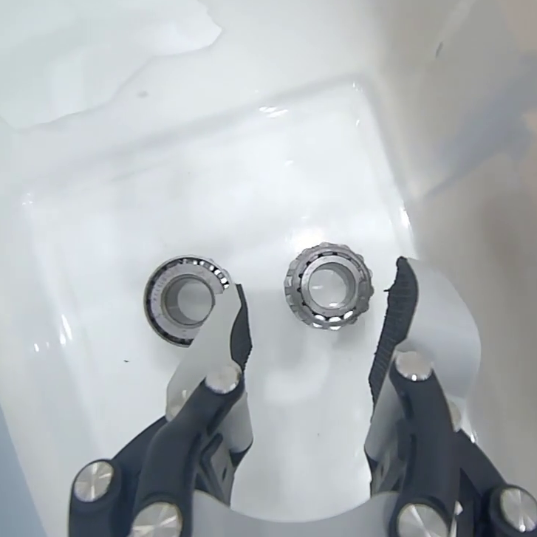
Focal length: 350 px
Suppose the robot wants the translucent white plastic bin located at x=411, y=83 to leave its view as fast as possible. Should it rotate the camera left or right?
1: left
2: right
1: left
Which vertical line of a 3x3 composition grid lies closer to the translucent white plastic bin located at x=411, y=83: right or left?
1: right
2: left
1: right
